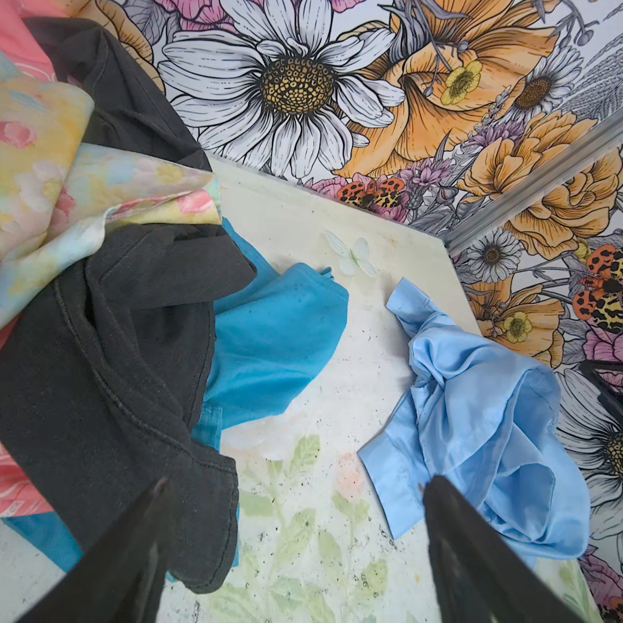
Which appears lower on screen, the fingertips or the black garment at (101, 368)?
the fingertips
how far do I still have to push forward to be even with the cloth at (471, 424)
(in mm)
279 mm
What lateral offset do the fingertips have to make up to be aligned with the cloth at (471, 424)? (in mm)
right: 228 mm
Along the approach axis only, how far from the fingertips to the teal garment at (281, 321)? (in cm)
28.9 cm
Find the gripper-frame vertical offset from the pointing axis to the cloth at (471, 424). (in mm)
down: 257 mm
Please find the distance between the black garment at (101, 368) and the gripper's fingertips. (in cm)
12.5 cm
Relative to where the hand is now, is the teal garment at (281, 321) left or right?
left
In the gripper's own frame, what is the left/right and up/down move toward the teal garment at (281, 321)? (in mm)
left: 20 mm / down: 113 mm
